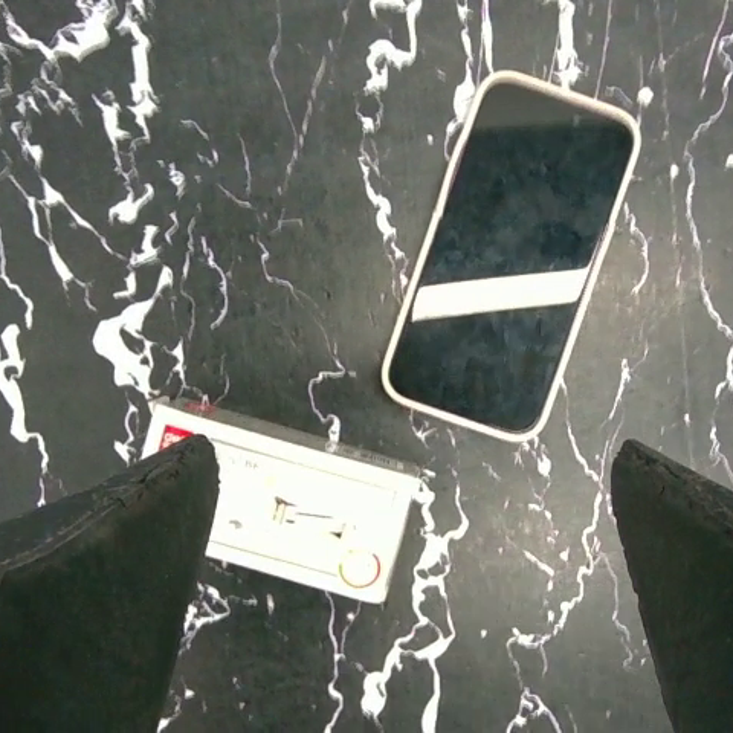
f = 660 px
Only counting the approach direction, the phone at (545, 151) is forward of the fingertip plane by 172 mm.
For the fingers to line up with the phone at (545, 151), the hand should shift 55 mm to the right.
